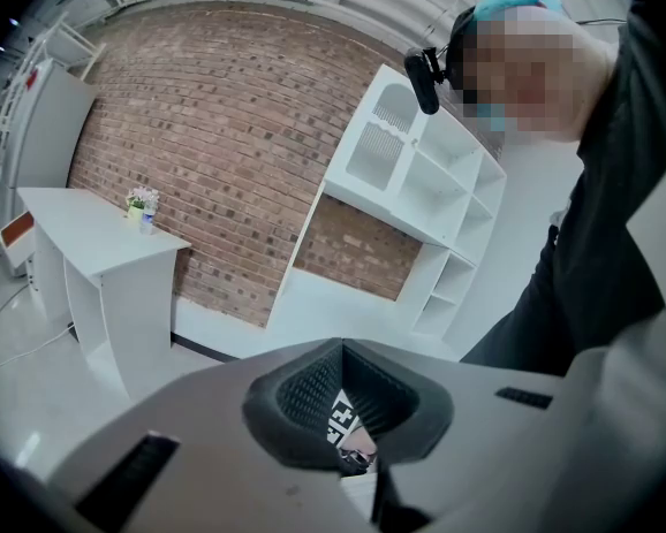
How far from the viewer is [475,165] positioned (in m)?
0.727

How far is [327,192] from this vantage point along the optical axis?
84.6 cm

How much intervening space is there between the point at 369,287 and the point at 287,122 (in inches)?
44.28

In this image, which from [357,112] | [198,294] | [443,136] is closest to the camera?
[357,112]

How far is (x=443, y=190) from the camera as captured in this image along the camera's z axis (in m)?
0.867

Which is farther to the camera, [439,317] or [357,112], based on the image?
[439,317]

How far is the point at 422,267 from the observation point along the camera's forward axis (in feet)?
3.140

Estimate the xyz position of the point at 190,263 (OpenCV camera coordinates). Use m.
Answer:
(-0.869, -0.012, 0.904)

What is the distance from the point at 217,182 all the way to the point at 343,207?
2.428 ft

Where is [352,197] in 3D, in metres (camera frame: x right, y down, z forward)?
(0.082, -0.304, 0.723)

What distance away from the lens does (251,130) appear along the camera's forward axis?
764mm

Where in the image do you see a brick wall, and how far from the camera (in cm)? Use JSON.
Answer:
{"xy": [204, 139], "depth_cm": 72.6}

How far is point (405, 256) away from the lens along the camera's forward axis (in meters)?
1.119

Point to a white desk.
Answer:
(100, 254)

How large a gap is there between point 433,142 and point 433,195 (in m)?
0.350

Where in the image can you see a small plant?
(141,204)

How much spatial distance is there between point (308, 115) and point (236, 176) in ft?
1.752

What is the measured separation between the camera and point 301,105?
2.510 ft

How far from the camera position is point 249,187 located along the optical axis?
855 millimetres

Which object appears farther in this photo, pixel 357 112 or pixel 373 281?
pixel 373 281
